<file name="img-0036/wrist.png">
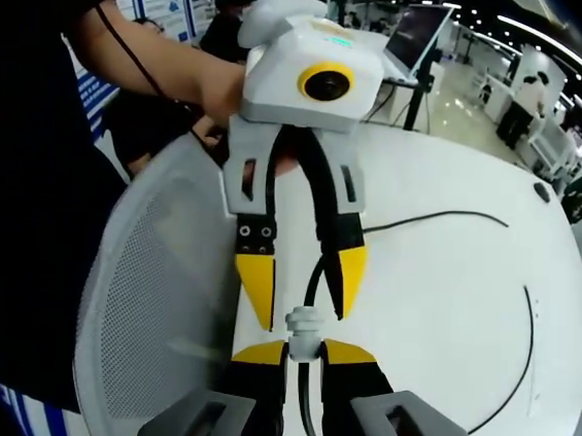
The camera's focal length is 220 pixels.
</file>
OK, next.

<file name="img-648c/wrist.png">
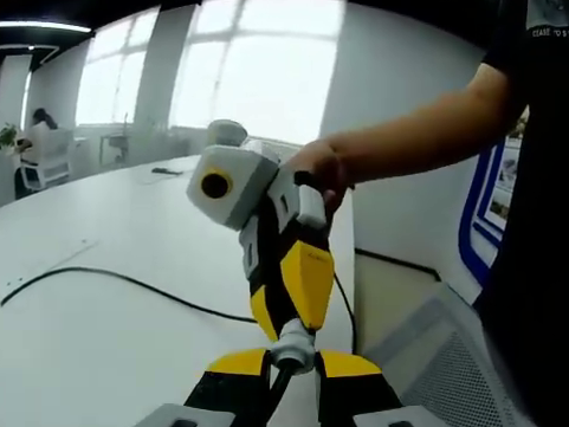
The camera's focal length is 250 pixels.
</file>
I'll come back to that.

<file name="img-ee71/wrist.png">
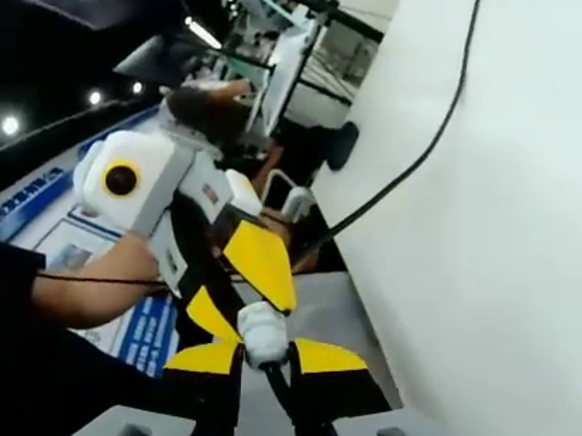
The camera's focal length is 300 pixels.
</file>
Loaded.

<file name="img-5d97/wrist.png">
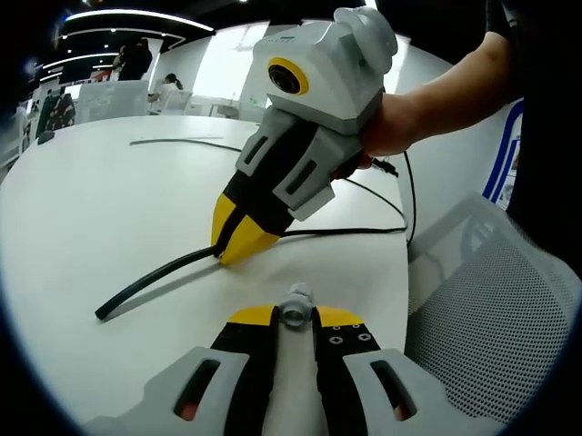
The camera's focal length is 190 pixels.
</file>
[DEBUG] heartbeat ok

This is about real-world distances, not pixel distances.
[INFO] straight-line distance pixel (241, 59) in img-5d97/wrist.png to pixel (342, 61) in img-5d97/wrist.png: 4.056 meters
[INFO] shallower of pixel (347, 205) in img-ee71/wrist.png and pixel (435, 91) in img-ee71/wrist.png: pixel (435, 91) in img-ee71/wrist.png
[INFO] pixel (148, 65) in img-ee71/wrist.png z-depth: 1.096 meters
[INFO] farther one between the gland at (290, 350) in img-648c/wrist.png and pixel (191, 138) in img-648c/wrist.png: pixel (191, 138) in img-648c/wrist.png
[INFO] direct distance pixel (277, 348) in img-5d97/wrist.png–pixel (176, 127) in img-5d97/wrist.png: 0.723 meters
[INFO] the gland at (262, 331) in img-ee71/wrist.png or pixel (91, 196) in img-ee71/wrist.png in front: the gland at (262, 331) in img-ee71/wrist.png
